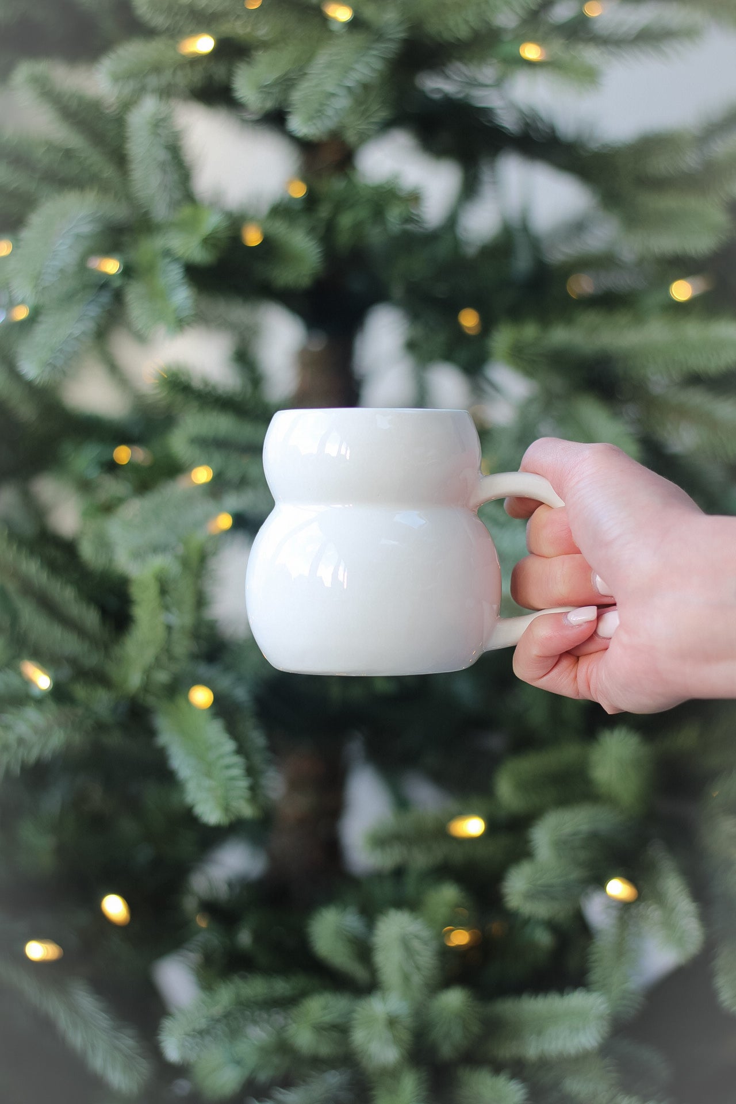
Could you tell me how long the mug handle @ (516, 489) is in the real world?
2.7 inches

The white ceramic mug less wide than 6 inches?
yes

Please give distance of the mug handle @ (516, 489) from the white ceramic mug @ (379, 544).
2.9 inches

